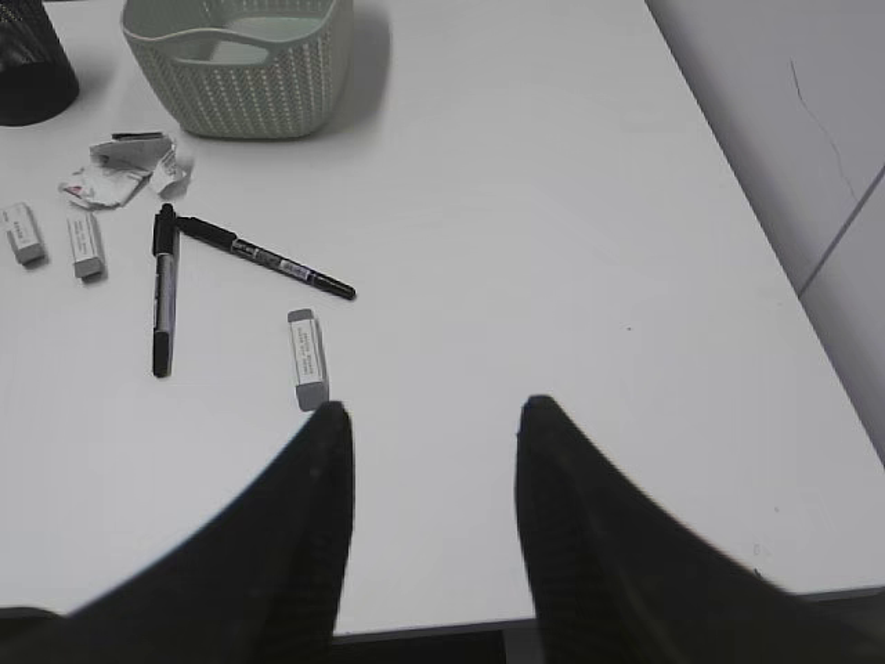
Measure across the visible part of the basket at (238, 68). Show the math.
Actual size ~ 14.3 cm
Edges: (143, 69), (346, 69)
Size in pixels = 346 - 143 = 203 px
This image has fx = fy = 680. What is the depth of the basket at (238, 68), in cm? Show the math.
Distance from the camera = focal length * actual size / size in pixels = 680 * 14.3 / 203 = 47.9 cm
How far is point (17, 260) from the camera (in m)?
0.445
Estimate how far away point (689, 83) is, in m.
0.606
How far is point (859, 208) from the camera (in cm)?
41.3
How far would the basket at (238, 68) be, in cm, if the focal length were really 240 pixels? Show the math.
Distance from the camera = focal length * actual size / size in pixels = 240 * 14.3 / 203 = 16.9 cm
